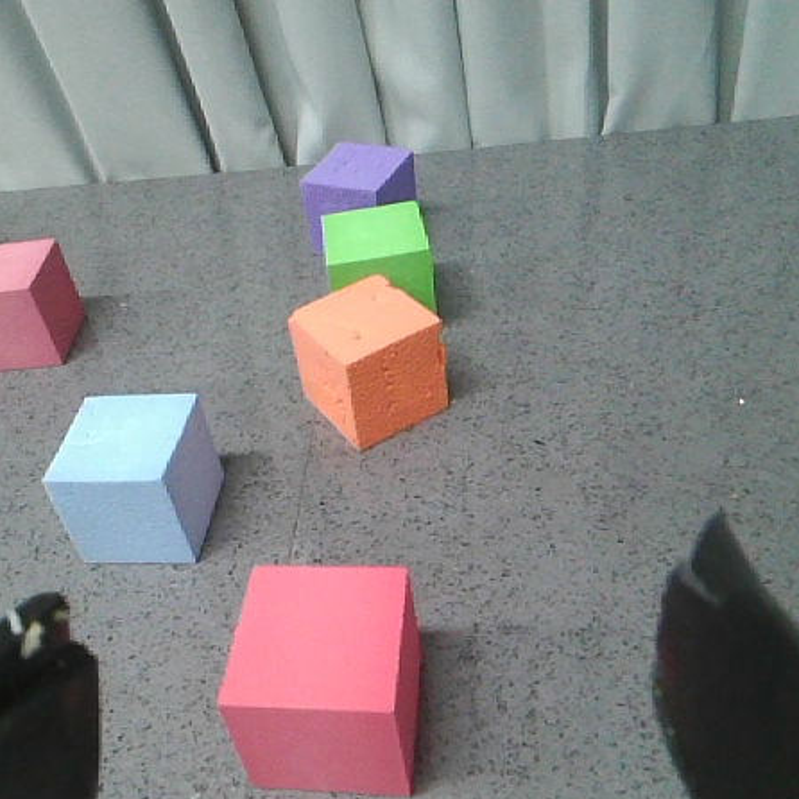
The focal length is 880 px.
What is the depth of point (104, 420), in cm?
43.5
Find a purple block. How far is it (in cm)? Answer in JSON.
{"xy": [359, 174], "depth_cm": 59.4}
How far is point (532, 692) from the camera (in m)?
0.36
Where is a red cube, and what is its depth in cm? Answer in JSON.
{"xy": [317, 703], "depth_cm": 29.9}
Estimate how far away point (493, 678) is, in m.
0.36
